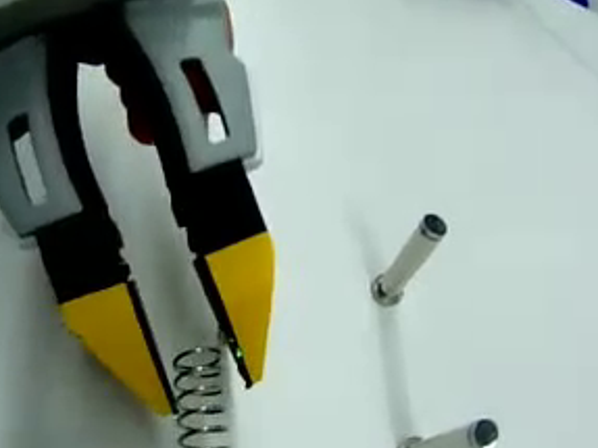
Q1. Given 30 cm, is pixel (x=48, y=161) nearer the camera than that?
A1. yes

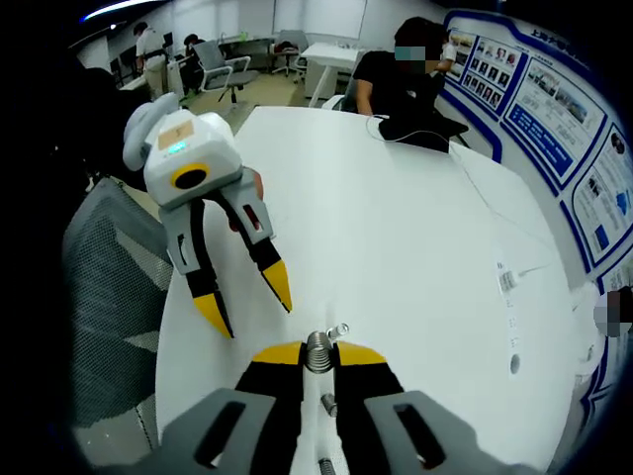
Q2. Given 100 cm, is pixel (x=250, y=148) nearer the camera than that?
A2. yes

